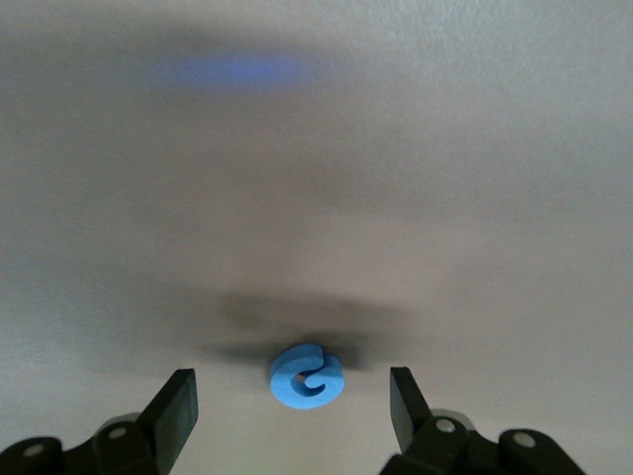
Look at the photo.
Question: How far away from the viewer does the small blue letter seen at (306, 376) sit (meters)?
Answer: 0.167 m

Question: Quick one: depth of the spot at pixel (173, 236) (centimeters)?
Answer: 14.1 cm

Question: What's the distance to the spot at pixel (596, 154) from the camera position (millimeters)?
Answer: 135 mm

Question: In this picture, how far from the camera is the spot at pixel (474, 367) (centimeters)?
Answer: 18.0 cm

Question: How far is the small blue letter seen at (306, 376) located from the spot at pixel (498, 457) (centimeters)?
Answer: 8.5 cm

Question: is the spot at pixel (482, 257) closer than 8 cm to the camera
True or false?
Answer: false

